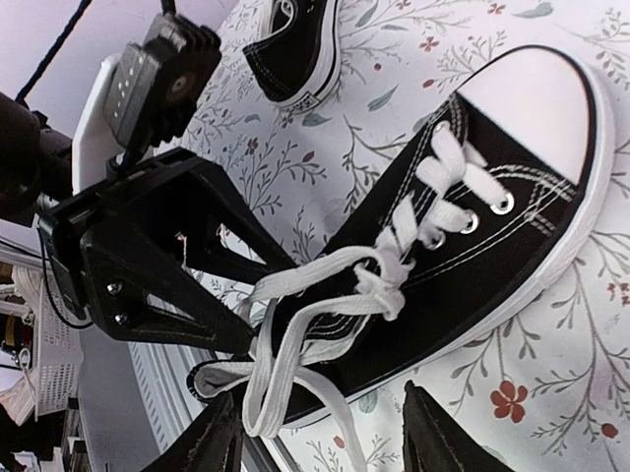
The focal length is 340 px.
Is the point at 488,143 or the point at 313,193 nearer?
the point at 488,143

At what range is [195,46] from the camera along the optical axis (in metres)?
0.103

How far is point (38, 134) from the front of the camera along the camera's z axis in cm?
14.4

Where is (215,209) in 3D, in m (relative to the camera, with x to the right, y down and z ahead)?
(-0.052, -0.012, 0.166)

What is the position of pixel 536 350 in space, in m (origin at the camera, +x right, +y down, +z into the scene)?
(0.093, 0.049, 0.114)

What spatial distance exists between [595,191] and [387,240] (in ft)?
0.277

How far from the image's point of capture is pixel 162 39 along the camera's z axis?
0.317ft

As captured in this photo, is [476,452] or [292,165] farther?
[292,165]

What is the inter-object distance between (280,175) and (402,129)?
0.105 meters

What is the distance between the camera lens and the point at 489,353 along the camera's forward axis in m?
0.128

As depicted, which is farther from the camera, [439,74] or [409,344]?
[439,74]

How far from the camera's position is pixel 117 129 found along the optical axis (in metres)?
0.115

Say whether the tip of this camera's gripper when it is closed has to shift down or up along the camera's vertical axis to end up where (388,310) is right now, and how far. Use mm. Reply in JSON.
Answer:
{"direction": "up", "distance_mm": 25}

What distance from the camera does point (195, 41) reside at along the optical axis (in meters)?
0.102

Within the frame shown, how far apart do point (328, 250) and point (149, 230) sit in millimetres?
91

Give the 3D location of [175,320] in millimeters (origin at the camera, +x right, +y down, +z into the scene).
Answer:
(-66, 40, 143)

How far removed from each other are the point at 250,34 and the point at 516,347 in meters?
0.458

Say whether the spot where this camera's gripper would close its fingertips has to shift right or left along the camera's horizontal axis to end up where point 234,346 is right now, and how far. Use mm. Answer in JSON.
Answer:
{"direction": "left", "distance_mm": 36}

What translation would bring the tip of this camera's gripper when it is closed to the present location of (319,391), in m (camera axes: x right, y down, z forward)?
(0.000, 0.017, 0.043)

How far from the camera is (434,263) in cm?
13.2

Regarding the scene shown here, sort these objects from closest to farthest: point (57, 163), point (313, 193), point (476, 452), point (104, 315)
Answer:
point (476, 452) → point (104, 315) → point (57, 163) → point (313, 193)

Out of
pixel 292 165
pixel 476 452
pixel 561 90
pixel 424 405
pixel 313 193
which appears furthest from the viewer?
pixel 292 165

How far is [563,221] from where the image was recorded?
98 millimetres

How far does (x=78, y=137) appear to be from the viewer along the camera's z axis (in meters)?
0.125

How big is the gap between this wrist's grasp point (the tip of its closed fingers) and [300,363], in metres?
0.038

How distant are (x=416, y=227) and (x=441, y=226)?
10 millimetres
